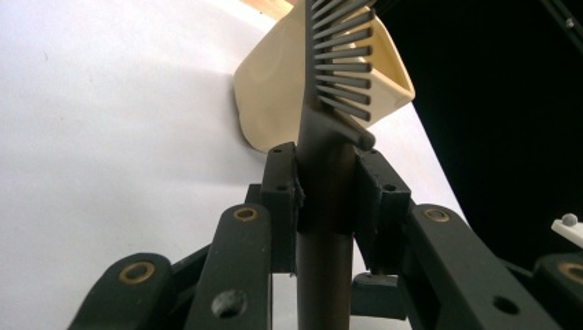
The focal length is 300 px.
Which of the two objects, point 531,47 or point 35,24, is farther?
point 531,47

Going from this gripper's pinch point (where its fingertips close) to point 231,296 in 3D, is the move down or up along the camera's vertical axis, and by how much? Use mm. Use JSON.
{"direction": "down", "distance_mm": 20}

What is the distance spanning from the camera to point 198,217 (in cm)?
18.2

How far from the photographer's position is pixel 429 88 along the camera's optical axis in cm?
123.7

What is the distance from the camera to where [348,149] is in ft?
0.300

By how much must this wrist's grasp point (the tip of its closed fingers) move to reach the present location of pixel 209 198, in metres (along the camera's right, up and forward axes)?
(-0.063, -0.020, 0.081)

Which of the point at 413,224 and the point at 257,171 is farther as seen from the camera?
the point at 257,171

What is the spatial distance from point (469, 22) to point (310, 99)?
134.2 centimetres

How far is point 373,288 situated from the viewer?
0.158 m

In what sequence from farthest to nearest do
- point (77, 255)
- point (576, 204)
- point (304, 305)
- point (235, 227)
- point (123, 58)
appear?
1. point (576, 204)
2. point (123, 58)
3. point (77, 255)
4. point (304, 305)
5. point (235, 227)

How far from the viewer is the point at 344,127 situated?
8.4 centimetres

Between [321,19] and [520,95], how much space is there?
1.235 meters

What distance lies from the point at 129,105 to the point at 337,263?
0.517 ft

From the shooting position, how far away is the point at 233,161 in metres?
0.220

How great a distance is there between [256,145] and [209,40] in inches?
4.33

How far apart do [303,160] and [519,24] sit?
1317 mm

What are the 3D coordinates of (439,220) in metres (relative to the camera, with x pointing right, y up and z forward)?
(0.036, -0.013, 0.072)

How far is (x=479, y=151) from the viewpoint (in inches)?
43.59

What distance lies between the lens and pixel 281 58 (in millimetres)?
201

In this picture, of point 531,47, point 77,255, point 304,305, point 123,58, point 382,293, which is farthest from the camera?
point 531,47

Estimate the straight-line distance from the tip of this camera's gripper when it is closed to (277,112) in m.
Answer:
0.101

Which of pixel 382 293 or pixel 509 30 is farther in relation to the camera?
pixel 509 30

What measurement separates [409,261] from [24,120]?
0.581 ft

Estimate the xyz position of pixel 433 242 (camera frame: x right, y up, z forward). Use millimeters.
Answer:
(31, -17, 64)

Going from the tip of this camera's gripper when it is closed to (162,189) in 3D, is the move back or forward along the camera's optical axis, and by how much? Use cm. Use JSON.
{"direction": "forward", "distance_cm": 6.2}

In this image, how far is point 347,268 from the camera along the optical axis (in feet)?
0.336

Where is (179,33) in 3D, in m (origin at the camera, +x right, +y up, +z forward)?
(-0.091, 0.106, 0.240)
